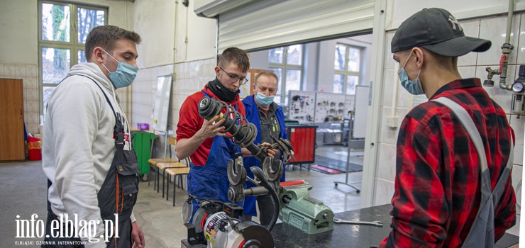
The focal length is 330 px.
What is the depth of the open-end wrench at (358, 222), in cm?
161.7
